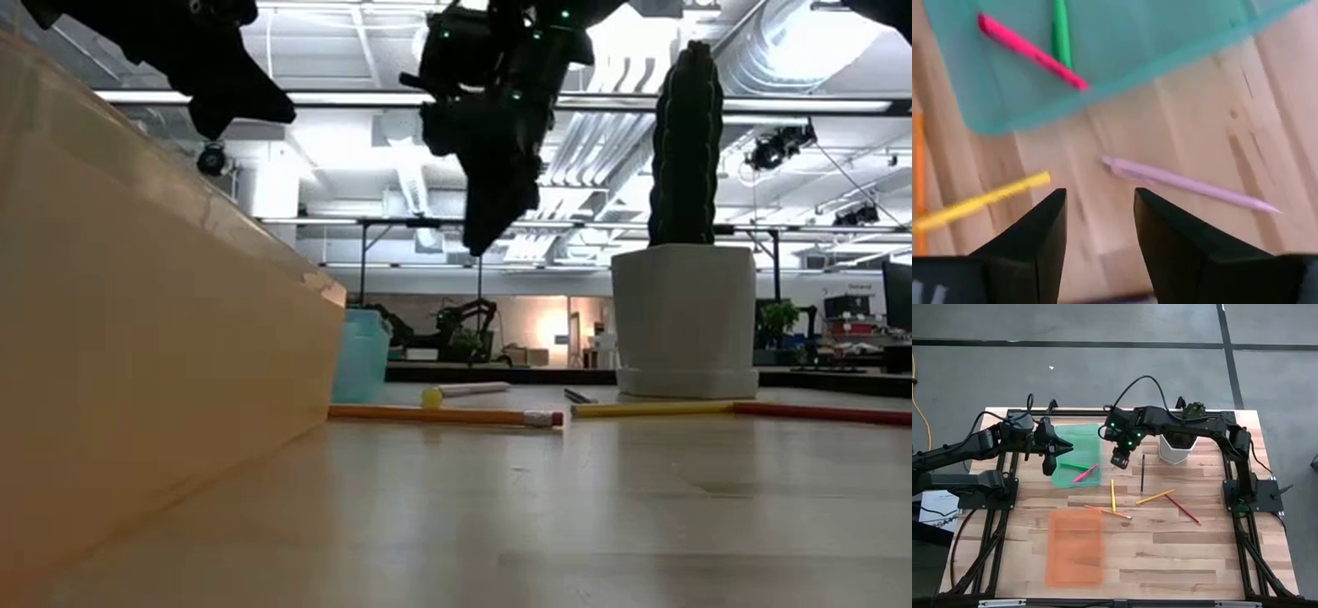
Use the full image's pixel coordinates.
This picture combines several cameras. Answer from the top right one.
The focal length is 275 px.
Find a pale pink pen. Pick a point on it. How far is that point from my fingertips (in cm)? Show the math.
Where the fingertips would meet: pixel (1104, 198), depth ≈ 10.9 cm
Pale pink pen: pixel (1187, 185), depth ≈ 23.4 cm
Ahead = object depth − fingertip depth = 23.4 − 10.9 = 12.5 cm
Right of the fingertips ≈ 8.3 cm
Down from the fingertips ≈ 1.0 cm
Straight-line distance = √(ahead² + right² + down²) = √(12.5² + 8.3² + 1.0²) = 15.0 cm
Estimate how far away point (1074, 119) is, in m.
0.250
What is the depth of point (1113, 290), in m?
0.240
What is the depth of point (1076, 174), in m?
0.248
